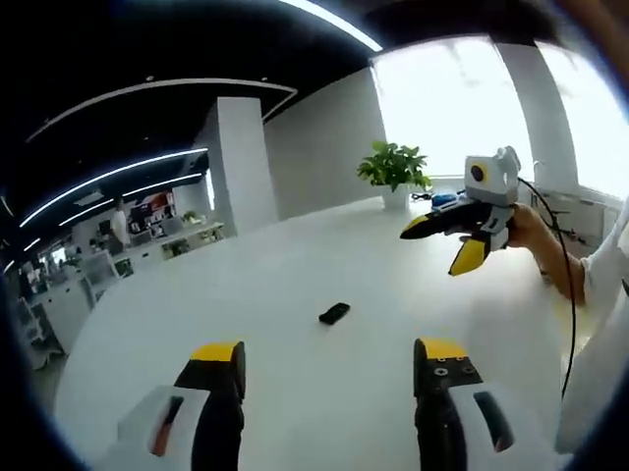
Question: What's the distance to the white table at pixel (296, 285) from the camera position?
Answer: 357 mm.

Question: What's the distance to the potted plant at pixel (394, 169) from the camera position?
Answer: 915 mm.

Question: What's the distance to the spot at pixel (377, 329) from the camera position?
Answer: 215 mm.

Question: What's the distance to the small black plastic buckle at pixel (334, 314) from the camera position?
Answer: 250 mm.

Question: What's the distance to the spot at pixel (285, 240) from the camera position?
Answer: 689 mm.

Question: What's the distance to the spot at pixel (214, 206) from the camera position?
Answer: 3029 mm.

